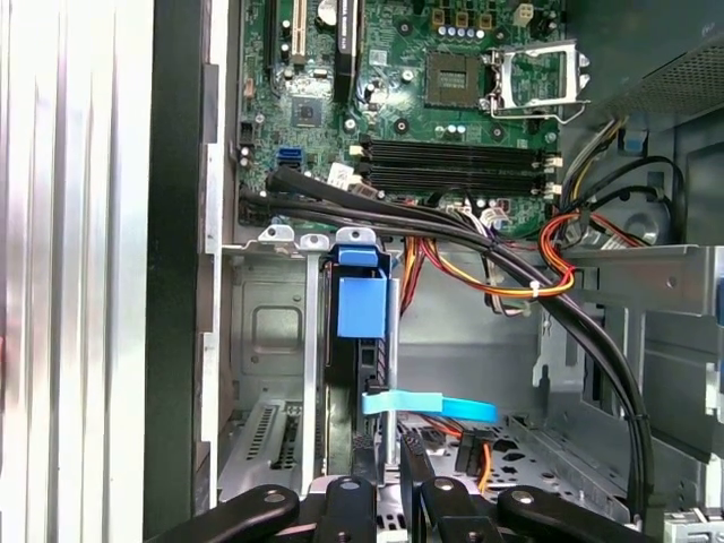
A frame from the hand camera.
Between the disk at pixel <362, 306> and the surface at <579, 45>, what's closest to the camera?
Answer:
disk at pixel <362, 306>
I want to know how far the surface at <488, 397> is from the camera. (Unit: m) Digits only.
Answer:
0.367
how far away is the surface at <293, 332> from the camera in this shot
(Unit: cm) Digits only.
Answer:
34.8
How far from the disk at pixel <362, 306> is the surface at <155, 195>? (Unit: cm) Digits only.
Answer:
9.5
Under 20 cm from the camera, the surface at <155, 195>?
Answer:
yes
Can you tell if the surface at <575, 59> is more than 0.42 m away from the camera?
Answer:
no
